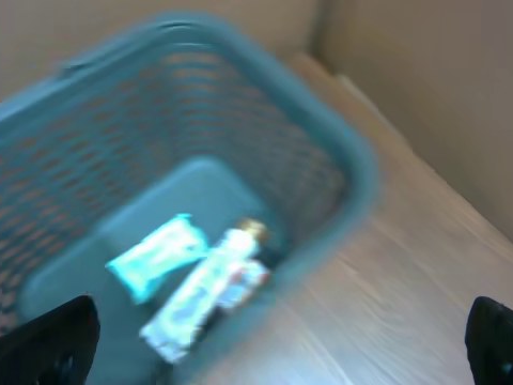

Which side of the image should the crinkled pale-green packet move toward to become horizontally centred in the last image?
right
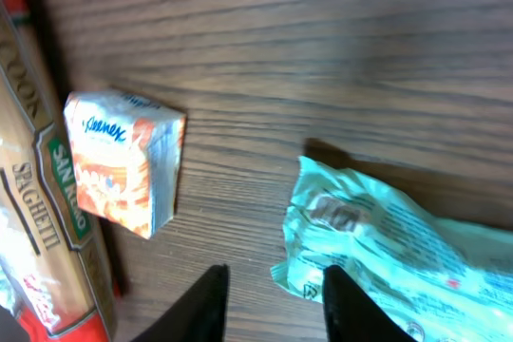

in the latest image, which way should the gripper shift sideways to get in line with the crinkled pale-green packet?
right
